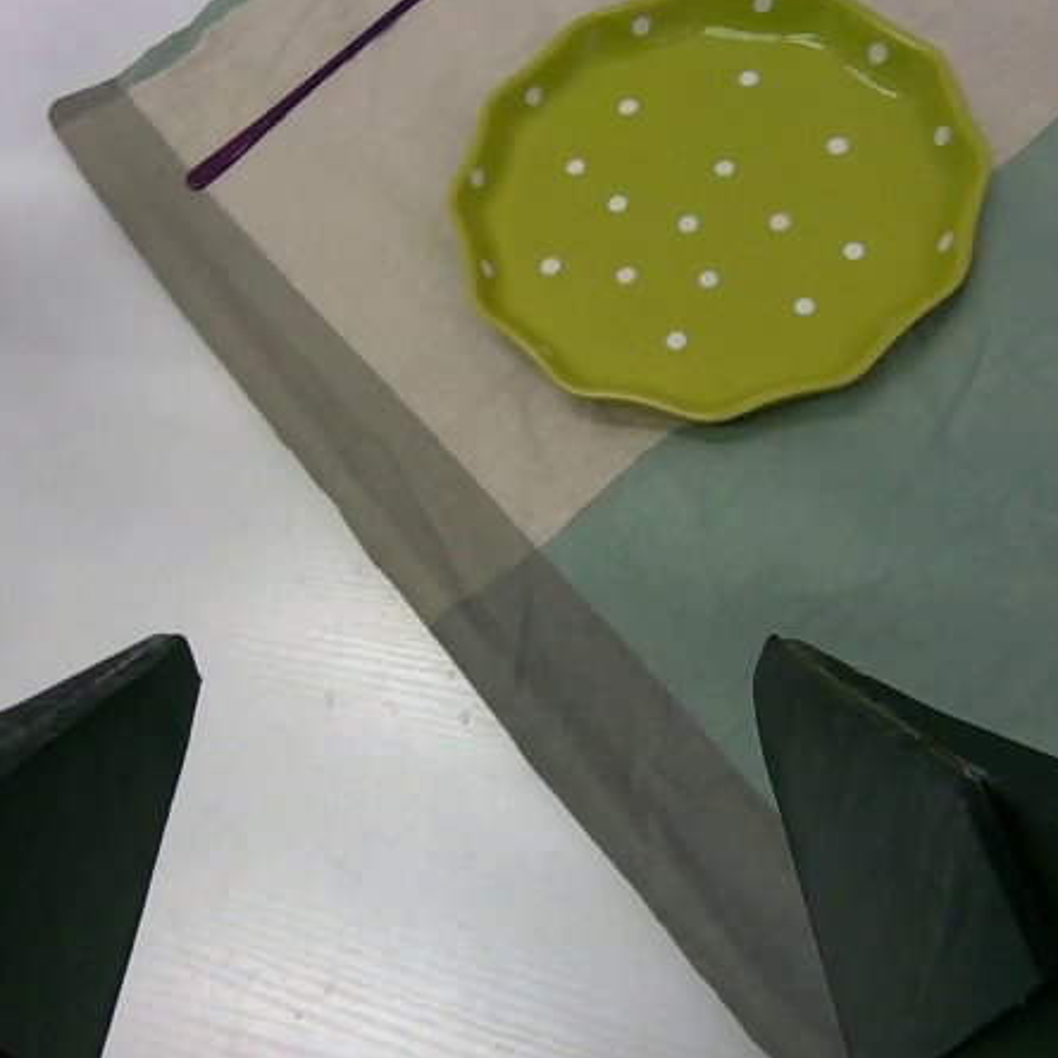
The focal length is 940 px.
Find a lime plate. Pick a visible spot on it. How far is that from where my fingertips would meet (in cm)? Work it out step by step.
Where the fingertips would meet: at (468, 654), depth ~ 14.9 cm
Lime plate: at (727, 194), depth ~ 36.2 cm
Ahead = object depth - fingertip depth = 36.2 - 14.9 = 21.3 cm
Right of the fingertips ~ 10.1 cm
Down from the fingertips ~ -14.8 cm
Straight-line distance = sqrt(ahead**2 + right**2 + down**2) = sqrt(21.3**2 + 10.1**2 + (-14.8)**2) = 27.8 cm
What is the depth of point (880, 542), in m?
0.312
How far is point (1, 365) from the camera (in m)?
0.431
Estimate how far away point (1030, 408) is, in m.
0.314
